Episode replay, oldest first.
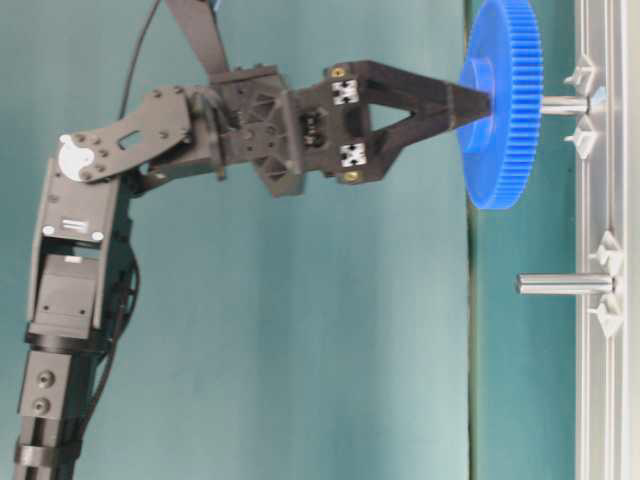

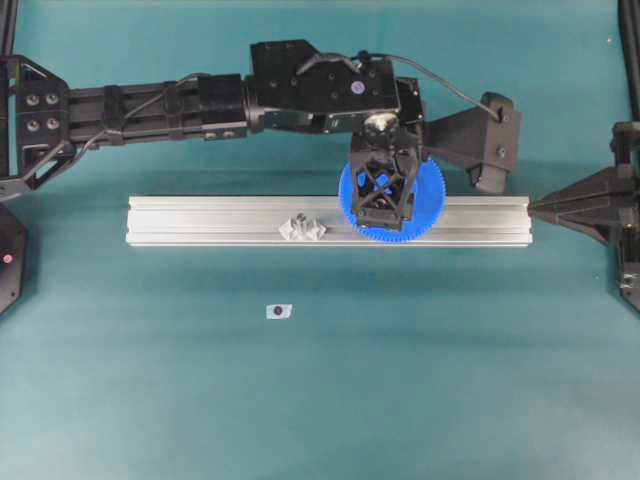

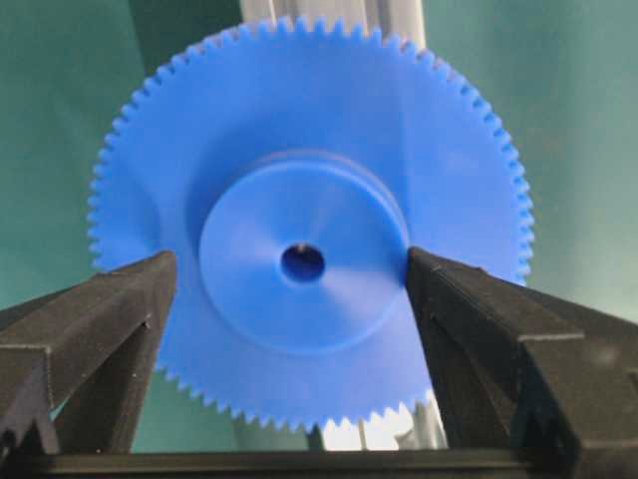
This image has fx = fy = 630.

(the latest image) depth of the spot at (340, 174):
150 mm.
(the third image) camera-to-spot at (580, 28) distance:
235 mm.
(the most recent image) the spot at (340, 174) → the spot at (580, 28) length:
142 mm.
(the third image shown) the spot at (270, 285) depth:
162 mm.
